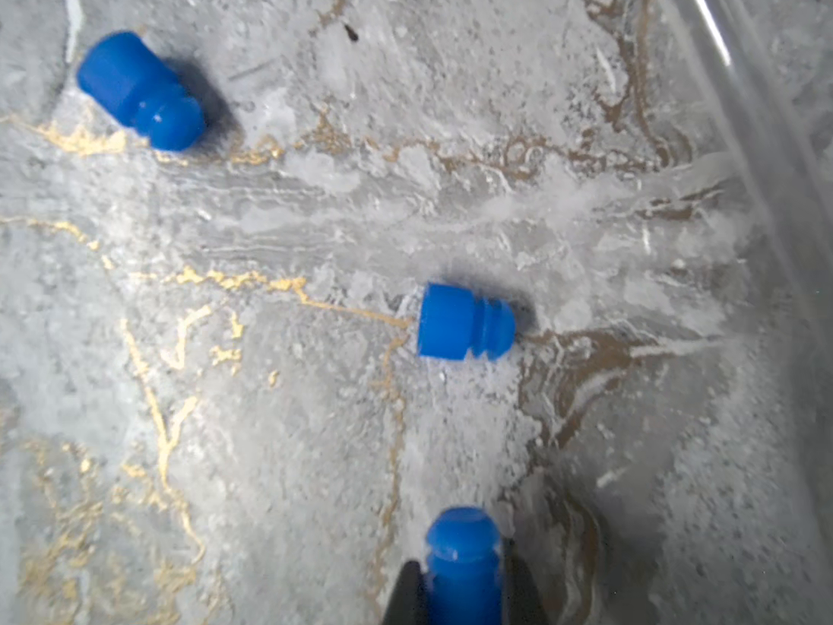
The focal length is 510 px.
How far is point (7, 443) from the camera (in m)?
0.119
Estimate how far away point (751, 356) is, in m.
0.127
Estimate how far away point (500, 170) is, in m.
0.122
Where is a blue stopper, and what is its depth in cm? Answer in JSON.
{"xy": [128, 79], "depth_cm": 10.3}
